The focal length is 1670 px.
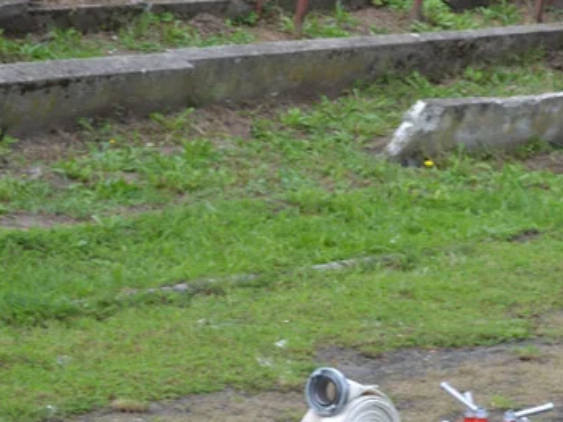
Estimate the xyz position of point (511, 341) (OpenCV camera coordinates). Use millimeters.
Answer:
(966, 551, 6981)

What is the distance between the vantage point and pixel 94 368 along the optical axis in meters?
6.47

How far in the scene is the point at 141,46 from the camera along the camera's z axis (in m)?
10.5

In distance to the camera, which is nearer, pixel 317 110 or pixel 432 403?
pixel 432 403

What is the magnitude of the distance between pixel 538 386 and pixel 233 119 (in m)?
3.92

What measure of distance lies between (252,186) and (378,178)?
773mm

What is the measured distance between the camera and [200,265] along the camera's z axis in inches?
304

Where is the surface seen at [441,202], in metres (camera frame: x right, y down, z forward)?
(0.86, -0.05, 8.99)

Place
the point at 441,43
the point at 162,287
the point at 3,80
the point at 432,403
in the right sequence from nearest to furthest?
the point at 432,403, the point at 162,287, the point at 3,80, the point at 441,43

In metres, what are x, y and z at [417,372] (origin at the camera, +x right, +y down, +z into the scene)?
(0.54, 0.64, 6.59)

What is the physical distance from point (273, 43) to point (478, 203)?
2.05 meters

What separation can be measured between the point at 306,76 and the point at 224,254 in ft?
8.79

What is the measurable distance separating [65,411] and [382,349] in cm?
144

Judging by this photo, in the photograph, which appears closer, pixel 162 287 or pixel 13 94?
pixel 162 287

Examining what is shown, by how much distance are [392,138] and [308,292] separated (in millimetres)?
2334

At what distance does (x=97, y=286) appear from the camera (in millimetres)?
7395

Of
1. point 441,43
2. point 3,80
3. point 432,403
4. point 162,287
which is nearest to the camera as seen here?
point 432,403

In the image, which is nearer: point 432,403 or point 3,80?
point 432,403

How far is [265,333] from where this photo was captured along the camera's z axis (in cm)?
694

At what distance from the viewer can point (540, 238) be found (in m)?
8.63

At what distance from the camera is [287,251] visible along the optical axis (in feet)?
26.4

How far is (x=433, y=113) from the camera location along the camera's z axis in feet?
31.4

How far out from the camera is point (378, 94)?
34.9 feet
